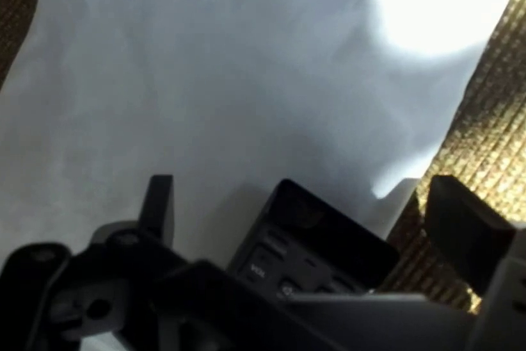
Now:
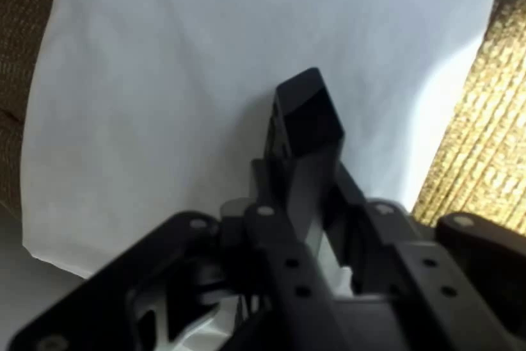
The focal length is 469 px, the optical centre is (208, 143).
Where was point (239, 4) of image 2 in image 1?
[210, 65]
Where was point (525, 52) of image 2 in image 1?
[479, 167]
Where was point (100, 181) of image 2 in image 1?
[49, 211]
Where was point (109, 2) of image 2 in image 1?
[84, 37]
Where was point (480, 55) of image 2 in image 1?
[435, 161]
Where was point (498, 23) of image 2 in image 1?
[457, 132]
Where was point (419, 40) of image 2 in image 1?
[377, 135]
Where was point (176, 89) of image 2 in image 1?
[136, 136]
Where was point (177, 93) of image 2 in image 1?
[136, 140]
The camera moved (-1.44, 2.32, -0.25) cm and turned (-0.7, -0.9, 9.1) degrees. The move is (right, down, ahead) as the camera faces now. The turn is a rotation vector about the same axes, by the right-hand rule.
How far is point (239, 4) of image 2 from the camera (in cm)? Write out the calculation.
In image 1: (210, 65)
Lens distortion: small
With the camera's turn undone = (210, 65) rotated by (0.7, 0.9, -9.1) degrees = (205, 59)
Parallax in y = 59 - 4 = 55 px
Pixels from centre = 59 - 143 = -84 px
Depth = (focal length × move down - pixels from centre × move ahead) / parallax = (469 × 2.32 - (-84) × (-0.25)) / 55 = (1088.08 - 21) / 55 = 1067.08 / 55 = 19.4 cm
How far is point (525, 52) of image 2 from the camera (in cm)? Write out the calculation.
In image 1: (479, 167)
Lens distortion: small
With the camera's turn undone = (479, 167) rotated by (0.7, 0.9, -9.1) degrees = (489, 117)
Parallax in y = 117 - 52 = 65 px
Pixels from centre = 117 - 143 = -26 px
Depth = (focal length × move down - pixels from centre × move ahead) / parallax = (469 × 2.32 - (-26) × (-0.25)) / 65 = (1088.08 - 6.5) / 65 = 1081.58 / 65 = 16.6 cm
